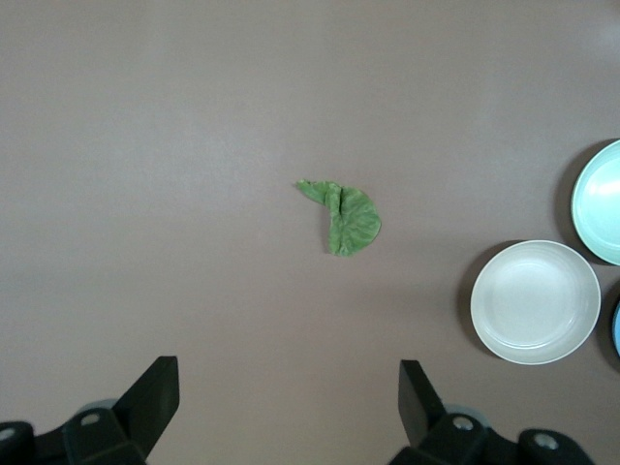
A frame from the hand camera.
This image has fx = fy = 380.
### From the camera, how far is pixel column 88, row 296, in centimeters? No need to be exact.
62 cm

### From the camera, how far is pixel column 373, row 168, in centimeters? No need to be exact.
59 cm

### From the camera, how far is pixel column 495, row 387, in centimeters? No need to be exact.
62 cm

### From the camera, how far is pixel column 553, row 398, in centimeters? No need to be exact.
61 cm

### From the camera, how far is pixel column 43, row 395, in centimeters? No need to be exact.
64 cm

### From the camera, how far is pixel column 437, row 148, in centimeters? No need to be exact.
58 cm

